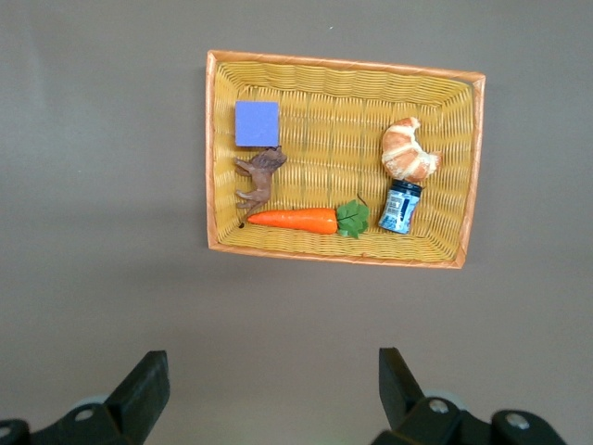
Estimate the camera's range to the spot at x=496, y=214. I need it in m. Reply in plain English. 0.591 meters.
Estimate the camera's range to the spot at x=244, y=111. I need it in m. Reply in plain English. 0.495 meters.
Estimate the camera's range to the spot at x=337, y=226. I need it in m. Reply in plain English. 0.569 meters.
Estimate the camera's range to the spot at x=219, y=142. I need it in m. Reply in plain English. 0.518 meters.
Estimate the camera's range to the spot at x=107, y=24. I need it in m. Reply in plain English. 0.542 meters.
Estimate the camera's range to the spot at x=490, y=48. I need it in m. Reply in plain English. 0.551 meters.
Distance of the spot at x=565, y=311 from the lens (m)? Reply in plain English. 0.618 meters, roughly.
how far the spot at x=107, y=24 from the spot at x=565, y=311
I need it in m. Reply in plain English. Around 0.888 meters.
